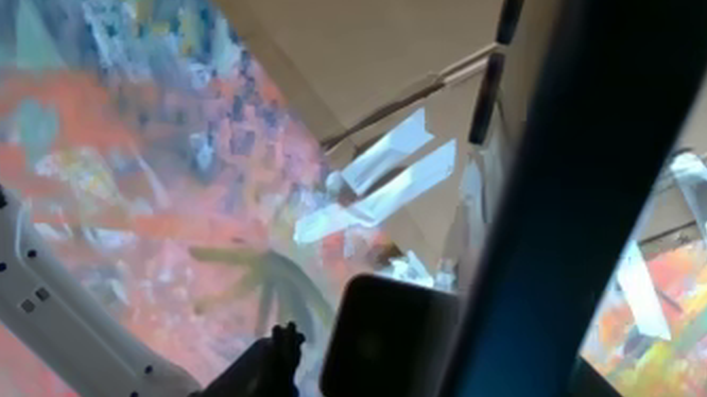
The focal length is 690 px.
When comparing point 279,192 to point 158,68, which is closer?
point 158,68

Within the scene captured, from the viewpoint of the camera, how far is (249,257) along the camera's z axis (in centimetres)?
124.9

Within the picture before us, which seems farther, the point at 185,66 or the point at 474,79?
the point at 185,66

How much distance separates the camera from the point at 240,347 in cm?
138.5

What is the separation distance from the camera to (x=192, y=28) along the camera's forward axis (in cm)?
101.0

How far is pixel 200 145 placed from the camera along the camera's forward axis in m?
1.126

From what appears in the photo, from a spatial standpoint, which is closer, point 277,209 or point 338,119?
point 338,119

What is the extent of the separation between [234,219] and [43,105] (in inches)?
13.69

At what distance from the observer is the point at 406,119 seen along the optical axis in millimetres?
1028

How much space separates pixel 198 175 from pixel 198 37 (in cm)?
24.7

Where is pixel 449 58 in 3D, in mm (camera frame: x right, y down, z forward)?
(135, -198, 956)

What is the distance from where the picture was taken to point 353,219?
1.161m

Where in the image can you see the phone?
(616,24)

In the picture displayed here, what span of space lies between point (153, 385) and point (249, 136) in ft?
2.160

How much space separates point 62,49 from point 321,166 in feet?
1.391

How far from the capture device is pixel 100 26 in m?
1.033

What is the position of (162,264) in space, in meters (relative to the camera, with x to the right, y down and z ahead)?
(-0.335, 0.113, 1.286)

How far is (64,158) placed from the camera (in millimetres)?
1179
